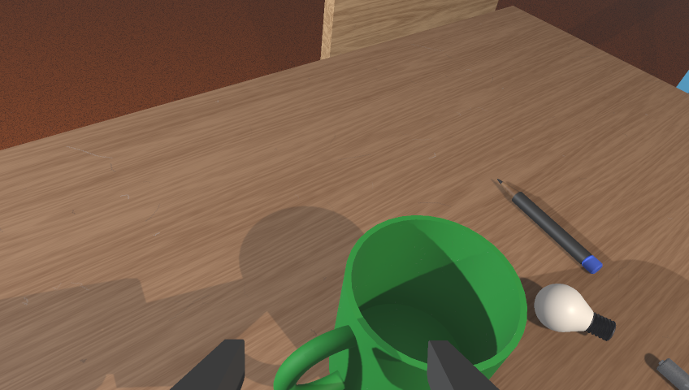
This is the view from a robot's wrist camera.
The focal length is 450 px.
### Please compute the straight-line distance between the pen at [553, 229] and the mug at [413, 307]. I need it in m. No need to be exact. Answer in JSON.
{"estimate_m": 0.14}

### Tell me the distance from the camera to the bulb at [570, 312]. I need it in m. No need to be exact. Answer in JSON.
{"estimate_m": 0.28}

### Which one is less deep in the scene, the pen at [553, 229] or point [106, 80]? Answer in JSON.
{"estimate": "pen at [553, 229]"}

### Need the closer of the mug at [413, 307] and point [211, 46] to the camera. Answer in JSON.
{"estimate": "mug at [413, 307]"}

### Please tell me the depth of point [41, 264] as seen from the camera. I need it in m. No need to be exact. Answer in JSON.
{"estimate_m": 0.29}

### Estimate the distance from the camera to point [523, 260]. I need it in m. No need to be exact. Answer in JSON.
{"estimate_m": 0.34}

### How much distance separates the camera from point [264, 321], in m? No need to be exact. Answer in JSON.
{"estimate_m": 0.28}

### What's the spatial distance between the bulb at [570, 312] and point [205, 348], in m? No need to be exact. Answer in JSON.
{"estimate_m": 0.22}

